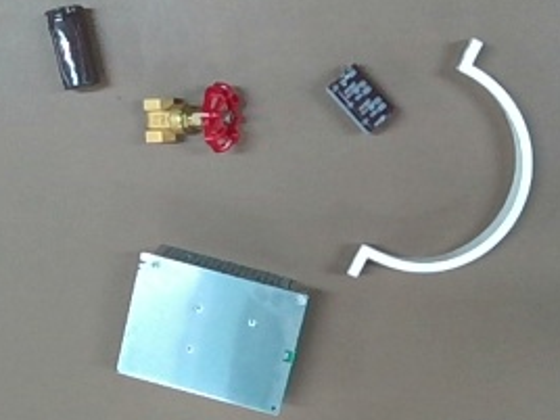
- If someone blew on the capacitor from the side facing the middle of the photo, which way would it drift in the image, left or right?
= left
- Taking x to grow rightward, would the offset dx = x_object - x_centre for the capacitor be positive or negative?
= negative
